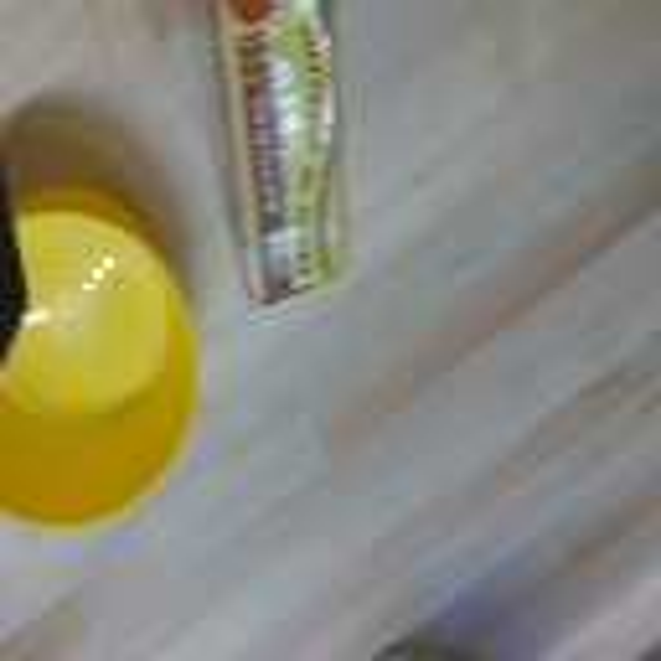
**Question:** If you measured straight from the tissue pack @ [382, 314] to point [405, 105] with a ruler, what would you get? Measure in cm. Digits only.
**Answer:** Not in this picture.

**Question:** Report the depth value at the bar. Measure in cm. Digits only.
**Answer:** 20.4

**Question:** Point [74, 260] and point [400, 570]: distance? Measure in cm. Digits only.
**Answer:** 28.5

